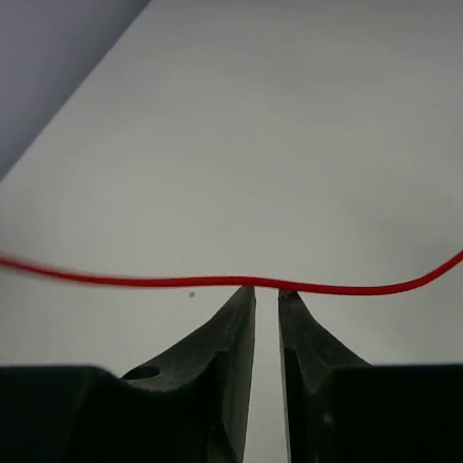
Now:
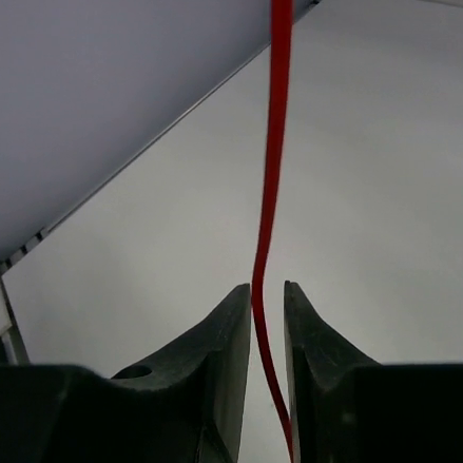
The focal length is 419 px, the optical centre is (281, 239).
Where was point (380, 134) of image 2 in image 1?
[248, 77]
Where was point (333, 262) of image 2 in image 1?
[203, 218]
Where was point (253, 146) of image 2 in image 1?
[131, 109]
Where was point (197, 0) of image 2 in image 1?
out of view
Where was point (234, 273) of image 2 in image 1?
[115, 244]
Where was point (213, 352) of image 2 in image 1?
on the gripper
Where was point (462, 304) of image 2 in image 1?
[317, 242]
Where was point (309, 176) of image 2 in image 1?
[182, 133]
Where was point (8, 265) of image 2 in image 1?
out of view
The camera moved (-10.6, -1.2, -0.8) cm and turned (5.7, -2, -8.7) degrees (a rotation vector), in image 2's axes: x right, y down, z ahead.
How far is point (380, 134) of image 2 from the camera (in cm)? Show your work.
Match in image 1: (248, 77)
Lens distortion: small
Corrected for the turn = (248, 77) rotated by (-5.7, 2, 8.7) degrees = (284, 121)
Shift in x = 284 - 380 = -96 px
Pixels from centre = 284 - 281 = 3 px
Depth = (focal length * move right - pixels from centre * move ahead) / shift = (419 * (-10.6) - 3 * (-0.8)) / (-96) = (-4441.4 - (-2.4)) / (-96) = -4439 / (-96) = 46.2 cm
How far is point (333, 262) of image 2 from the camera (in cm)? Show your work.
Match in image 1: (203, 218)
Lens distortion: small
Corrected for the turn = (203, 218) rotated by (-5.7, 2, 8.7) degrees = (219, 249)
Shift in x = 219 - 333 = -114 px
Pixels from centre = 219 - 281 = -62 px
Depth = (focal length * move right - pixels from centre * move ahead) / shift = (419 * (-10.6) - (-62) * (-0.8)) / (-114) = (-4441.4 - 49.6) / (-114) = -4491 / (-114) = 39.4 cm
